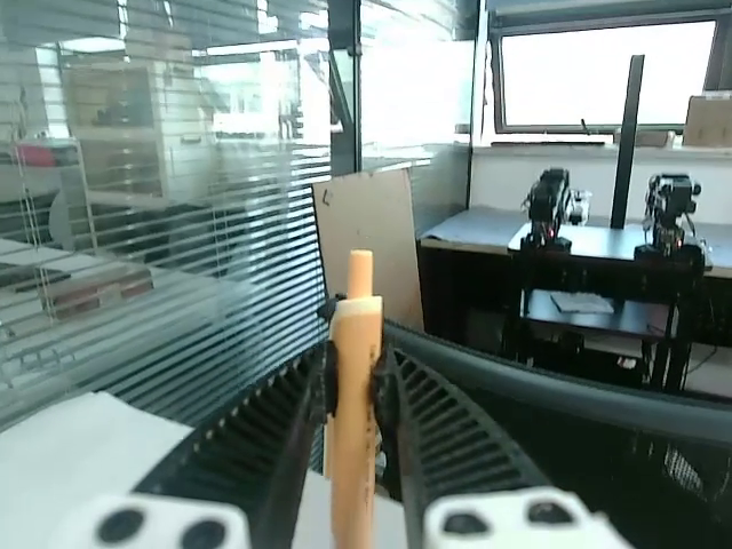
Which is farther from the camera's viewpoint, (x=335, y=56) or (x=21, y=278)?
(x=335, y=56)

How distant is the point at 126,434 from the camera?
0.57 meters

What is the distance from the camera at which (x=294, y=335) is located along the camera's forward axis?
114.5cm

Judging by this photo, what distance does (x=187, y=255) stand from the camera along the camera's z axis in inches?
34.31

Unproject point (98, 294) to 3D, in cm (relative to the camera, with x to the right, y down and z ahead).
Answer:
(-41.1, 2.8, 75.6)

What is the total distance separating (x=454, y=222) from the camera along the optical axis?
1796mm

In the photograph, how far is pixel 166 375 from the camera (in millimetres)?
860

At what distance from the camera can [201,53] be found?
82.8 centimetres

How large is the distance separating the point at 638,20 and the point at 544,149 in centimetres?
49.5

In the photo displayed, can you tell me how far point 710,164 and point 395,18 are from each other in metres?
1.09

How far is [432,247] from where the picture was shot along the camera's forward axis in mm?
1598

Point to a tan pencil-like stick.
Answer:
[360,293]

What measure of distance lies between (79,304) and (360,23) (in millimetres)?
864

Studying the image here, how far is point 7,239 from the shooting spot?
639mm

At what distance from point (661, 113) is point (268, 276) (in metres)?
1.51

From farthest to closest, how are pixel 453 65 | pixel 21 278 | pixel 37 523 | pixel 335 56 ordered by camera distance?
1. pixel 453 65
2. pixel 335 56
3. pixel 21 278
4. pixel 37 523

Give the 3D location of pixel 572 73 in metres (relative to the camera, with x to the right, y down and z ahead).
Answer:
(0.694, -0.728, 1.872)

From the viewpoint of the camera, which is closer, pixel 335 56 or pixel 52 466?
pixel 52 466
